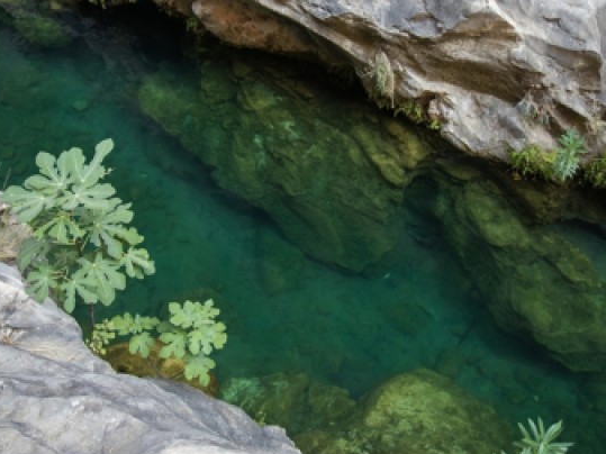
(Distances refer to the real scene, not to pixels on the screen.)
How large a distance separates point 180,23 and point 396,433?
793cm

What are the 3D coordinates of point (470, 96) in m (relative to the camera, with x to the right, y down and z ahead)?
(2.24, -1.77, 9.21)

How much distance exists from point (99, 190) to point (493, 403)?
428cm

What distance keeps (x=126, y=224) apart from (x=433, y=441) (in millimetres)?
4097

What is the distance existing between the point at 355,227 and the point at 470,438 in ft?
9.86

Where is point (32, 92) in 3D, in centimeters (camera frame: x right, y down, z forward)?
(-386, -194, 997)

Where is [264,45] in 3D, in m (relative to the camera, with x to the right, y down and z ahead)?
(-0.58, -2.81, 10.60)

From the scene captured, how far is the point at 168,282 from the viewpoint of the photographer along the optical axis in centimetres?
731

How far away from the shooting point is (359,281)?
780 centimetres

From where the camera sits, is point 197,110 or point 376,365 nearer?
point 376,365

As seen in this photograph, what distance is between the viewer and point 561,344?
741 cm

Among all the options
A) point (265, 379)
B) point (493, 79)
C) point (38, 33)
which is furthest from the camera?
point (38, 33)

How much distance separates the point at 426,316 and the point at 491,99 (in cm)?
329

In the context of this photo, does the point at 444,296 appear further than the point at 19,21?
No

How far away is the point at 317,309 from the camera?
293 inches

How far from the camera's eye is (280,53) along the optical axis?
1064cm

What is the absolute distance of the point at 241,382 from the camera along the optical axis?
6555mm

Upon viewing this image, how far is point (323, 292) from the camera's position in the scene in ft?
25.0

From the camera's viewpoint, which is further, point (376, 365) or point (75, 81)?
point (75, 81)

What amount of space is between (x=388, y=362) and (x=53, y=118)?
562cm

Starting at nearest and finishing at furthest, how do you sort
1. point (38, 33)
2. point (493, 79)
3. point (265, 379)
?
1. point (265, 379)
2. point (493, 79)
3. point (38, 33)

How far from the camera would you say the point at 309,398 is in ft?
21.3

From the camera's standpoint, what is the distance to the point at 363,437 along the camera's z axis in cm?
611
